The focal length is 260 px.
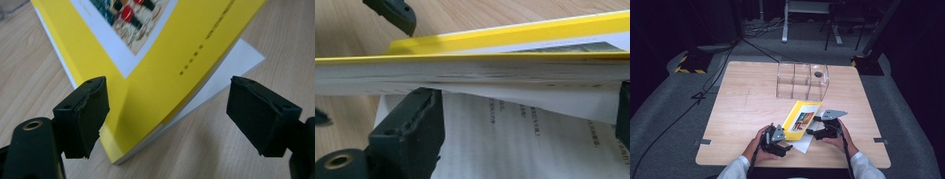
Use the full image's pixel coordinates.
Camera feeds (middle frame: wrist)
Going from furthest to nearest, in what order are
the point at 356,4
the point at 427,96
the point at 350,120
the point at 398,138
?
the point at 356,4 > the point at 350,120 > the point at 427,96 > the point at 398,138

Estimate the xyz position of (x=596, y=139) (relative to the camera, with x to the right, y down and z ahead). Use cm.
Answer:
(7.7, 3.1, 15.5)

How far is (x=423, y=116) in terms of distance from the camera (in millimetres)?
80

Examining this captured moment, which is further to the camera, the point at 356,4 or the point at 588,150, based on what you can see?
the point at 356,4

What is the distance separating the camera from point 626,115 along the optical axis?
8.4cm

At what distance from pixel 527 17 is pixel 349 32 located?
0.551 feet

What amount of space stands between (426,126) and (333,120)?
0.486 ft

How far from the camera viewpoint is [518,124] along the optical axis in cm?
17.2

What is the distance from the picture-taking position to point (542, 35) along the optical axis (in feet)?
0.67

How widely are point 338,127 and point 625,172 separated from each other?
191 mm

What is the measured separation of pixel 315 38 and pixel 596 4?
0.863ft

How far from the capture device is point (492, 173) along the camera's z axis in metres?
0.16

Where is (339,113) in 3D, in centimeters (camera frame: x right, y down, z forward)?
(-9.6, 1.7, 20.6)

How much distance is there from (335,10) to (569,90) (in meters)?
0.27

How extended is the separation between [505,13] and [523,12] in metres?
0.02

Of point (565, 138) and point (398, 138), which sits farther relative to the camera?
point (565, 138)

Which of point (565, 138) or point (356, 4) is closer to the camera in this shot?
point (565, 138)

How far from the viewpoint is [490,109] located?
0.18 meters

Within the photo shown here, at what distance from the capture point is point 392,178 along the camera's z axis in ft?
0.23

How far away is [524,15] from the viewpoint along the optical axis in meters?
0.23

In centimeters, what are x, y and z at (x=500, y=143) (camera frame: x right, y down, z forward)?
(1.8, 3.4, 16.7)

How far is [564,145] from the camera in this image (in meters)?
0.16

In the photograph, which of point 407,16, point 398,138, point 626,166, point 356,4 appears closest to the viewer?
point 398,138
